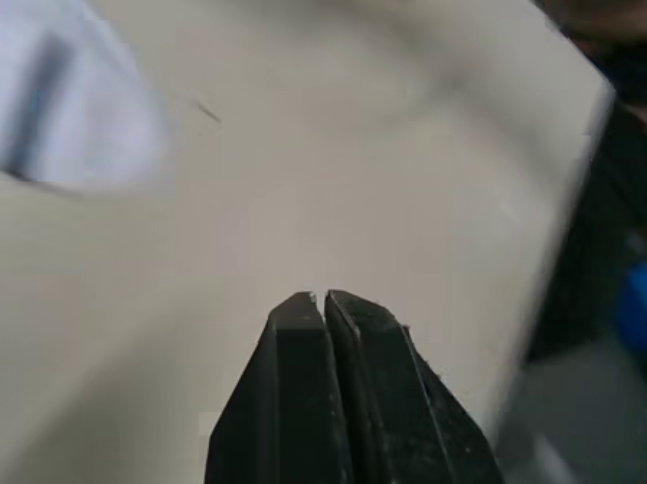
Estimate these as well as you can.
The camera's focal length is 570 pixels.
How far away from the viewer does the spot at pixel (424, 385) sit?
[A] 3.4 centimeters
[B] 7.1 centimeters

B

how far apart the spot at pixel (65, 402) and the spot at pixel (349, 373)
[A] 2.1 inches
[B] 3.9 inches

B

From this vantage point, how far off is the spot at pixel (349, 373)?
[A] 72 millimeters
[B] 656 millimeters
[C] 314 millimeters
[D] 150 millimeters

A

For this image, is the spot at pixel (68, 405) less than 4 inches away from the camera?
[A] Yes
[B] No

B

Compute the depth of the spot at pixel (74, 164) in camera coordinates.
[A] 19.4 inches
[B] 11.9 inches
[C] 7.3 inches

C

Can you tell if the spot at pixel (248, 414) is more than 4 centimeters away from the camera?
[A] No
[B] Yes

B

